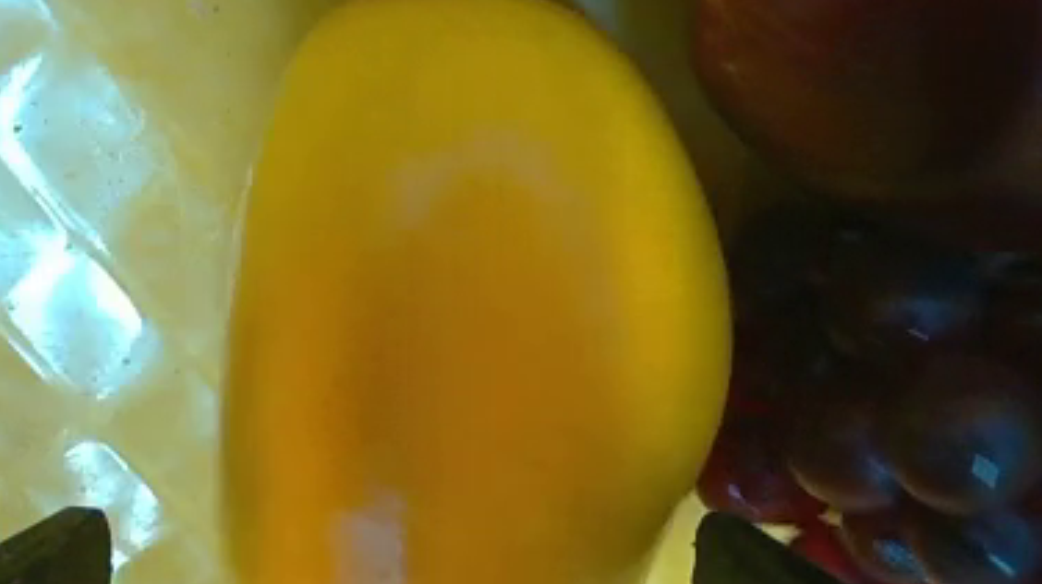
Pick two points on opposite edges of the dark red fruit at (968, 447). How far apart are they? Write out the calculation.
Physical span: about 1.8 cm
Edge pixels: (968, 358), (968, 513)
Apparent span = 513 - 358 = 155 px
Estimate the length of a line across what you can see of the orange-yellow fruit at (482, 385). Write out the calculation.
Physical span: about 5.9 cm
Edge pixels: (231, 356), (718, 413)
Apparent span = sqrt((718 - 231)^2 + (413 - 356)^2) = 490 px
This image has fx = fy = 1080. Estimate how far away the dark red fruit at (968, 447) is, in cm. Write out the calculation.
Distance from the camera = focal length * physical span / apparent span = 1080 * 1.8 / 155 = 12.5 cm
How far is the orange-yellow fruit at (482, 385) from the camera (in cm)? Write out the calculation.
Distance from the camera = focal length * physical span / apparent span = 1080 * 5.9 / 490 = 13.0 cm
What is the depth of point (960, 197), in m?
0.11
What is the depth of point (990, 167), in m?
0.11
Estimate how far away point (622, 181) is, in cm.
11.5
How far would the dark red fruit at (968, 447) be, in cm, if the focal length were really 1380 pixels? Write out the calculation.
Distance from the camera = focal length * physical span / apparent span = 1380 * 1.8 / 155 = 16.0 cm
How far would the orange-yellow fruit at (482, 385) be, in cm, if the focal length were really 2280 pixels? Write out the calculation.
Distance from the camera = focal length * physical span / apparent span = 2280 * 5.9 / 490 = 27.5 cm
